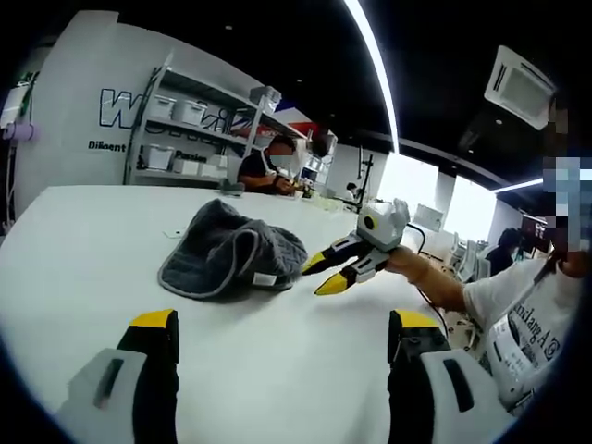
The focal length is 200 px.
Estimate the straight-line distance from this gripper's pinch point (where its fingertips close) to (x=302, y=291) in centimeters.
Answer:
19.9

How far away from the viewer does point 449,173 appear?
4.346 metres

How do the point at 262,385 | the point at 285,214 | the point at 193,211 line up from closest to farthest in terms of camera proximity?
the point at 262,385, the point at 193,211, the point at 285,214

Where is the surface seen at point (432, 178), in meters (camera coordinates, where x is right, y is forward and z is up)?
(4.319, 4.668, 1.359)

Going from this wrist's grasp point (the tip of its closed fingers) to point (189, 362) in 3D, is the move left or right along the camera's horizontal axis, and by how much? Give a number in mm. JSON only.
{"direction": "left", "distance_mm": 91}

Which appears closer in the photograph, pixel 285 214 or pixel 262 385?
pixel 262 385

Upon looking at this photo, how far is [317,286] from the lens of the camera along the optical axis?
1.123 ft

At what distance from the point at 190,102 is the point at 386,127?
4.398 m

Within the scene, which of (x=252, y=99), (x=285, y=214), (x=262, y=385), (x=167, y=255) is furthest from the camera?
(x=252, y=99)

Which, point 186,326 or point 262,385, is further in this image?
point 186,326

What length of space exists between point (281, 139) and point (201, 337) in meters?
1.630

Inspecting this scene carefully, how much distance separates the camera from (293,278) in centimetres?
34.3

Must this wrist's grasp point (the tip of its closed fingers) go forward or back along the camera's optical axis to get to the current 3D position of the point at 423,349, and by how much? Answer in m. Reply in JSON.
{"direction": "back", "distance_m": 0.066}

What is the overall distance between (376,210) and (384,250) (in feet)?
0.222

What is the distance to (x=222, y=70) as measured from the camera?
220.6 cm

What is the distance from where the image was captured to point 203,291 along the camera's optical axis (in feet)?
0.740

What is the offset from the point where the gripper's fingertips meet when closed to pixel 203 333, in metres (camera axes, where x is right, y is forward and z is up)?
(-0.090, 0.045, -0.067)

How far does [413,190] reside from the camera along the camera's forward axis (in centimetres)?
499.2

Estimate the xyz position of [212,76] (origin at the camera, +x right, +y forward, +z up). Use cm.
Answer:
(-117.1, 212.4, 220.5)

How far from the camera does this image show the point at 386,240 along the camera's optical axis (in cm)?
28.1

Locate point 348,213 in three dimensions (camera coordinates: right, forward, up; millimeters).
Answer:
(522, 1712, 95)

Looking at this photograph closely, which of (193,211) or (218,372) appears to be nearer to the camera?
(218,372)

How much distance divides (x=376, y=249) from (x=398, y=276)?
10.62 inches

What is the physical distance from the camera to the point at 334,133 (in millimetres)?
5395

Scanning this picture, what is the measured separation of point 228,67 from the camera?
2.252 metres

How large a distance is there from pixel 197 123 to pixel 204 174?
0.664 m

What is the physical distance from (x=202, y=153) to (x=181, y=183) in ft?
1.854
